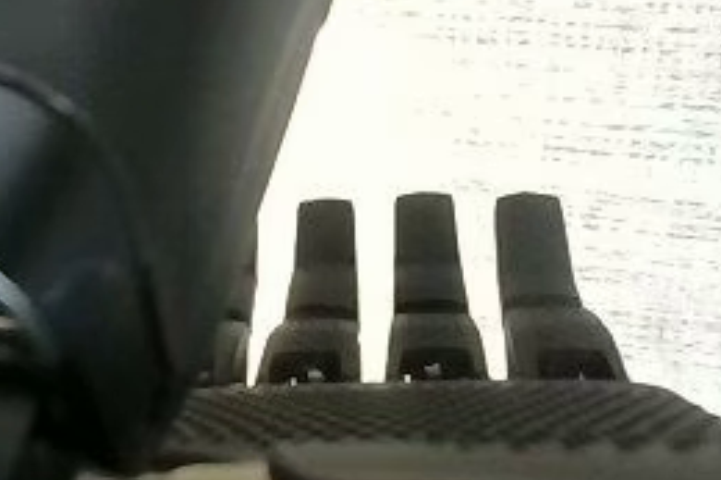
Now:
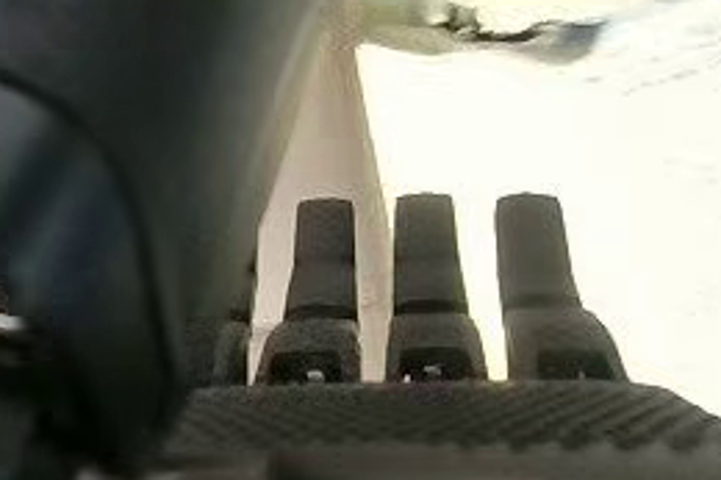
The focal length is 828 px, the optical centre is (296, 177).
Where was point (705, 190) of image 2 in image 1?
[466, 153]
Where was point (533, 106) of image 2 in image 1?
[351, 24]
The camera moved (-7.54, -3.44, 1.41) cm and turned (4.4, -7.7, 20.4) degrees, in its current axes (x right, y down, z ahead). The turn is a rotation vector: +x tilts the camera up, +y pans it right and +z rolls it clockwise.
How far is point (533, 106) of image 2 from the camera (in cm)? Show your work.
Same point in image 1: (351, 24)
Lens distortion: small
With the camera's turn undone = (351, 24) rotated by (-4.4, 7.7, -20.4) degrees = (415, 57)
Shift in x = 415 - 533 = -118 px
Pixels from centre = 415 - 296 = 119 px
Depth = (focal length × move right - pixels from centre × move ahead) / shift = (828 × (-7.54) - 119 × 1.41) / (-118) = (-6243.12 - 167.79) / (-118) = -6410.91 / (-118) = 54.3 cm
